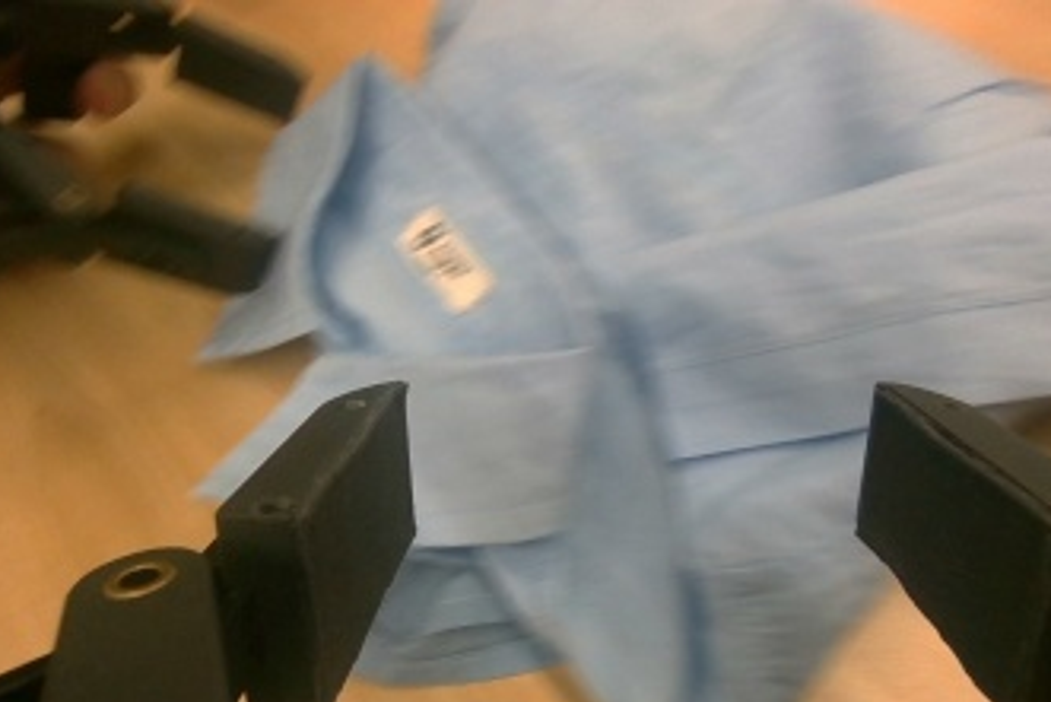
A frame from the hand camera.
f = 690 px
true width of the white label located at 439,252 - 15 mm
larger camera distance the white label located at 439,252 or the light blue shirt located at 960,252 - the white label
